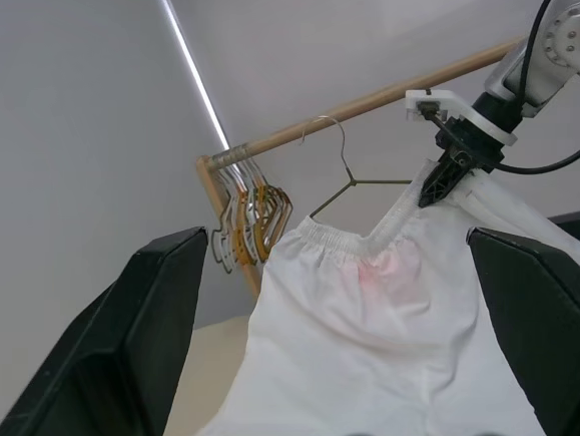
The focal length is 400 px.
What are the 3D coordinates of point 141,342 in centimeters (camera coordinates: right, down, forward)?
(-2.5, 2.1, 6.5)

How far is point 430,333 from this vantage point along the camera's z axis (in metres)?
0.365

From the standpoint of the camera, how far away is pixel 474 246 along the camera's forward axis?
0.347ft

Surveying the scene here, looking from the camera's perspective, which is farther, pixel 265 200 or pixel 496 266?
pixel 265 200

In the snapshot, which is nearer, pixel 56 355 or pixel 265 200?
pixel 56 355

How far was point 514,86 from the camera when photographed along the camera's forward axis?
0.357 meters

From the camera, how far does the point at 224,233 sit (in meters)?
0.695

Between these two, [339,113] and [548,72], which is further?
[339,113]

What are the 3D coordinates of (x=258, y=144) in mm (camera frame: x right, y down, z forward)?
(-58, -137, 741)

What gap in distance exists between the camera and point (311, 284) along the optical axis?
0.405 metres

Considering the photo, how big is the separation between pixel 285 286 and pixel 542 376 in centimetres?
33.7

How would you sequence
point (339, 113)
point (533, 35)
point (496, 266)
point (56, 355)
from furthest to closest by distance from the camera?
1. point (339, 113)
2. point (533, 35)
3. point (496, 266)
4. point (56, 355)

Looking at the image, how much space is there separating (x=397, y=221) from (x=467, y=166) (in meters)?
0.087

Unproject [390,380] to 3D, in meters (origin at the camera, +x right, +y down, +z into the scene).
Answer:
(0.090, 0.147, 0.351)

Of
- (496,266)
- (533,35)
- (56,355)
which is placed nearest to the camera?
(56,355)

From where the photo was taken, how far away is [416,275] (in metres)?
0.397

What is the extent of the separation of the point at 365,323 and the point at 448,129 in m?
0.205

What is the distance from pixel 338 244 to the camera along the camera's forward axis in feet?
1.387

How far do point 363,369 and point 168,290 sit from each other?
0.327 metres

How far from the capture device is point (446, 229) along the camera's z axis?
40.1 cm

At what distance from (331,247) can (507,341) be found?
334 millimetres

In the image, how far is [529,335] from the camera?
0.079 meters

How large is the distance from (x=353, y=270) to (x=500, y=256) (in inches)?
12.77
